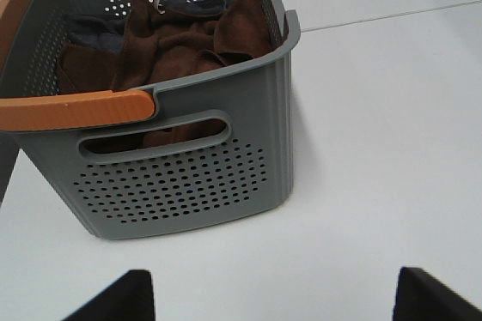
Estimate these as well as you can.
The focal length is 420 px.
How far is the orange grip @ <77, 107> from the fingertips, broken down into sideways, up-down and forward-back?
[A] 134 mm to the left; 18 mm up; 201 mm forward [B] 134 mm to the right; 18 mm up; 201 mm forward
[A]
Relative to my fingertips, how far to the side is the grey basket @ <190, 172>?
[A] 70 mm to the right [B] 70 mm to the left
[B]
Forward distance along the gripper's pointing direction, fingertips to the grey basket @ <190, 172>?
[A] 256 mm [B] 92 mm [C] 154 mm [D] 426 mm
[A]
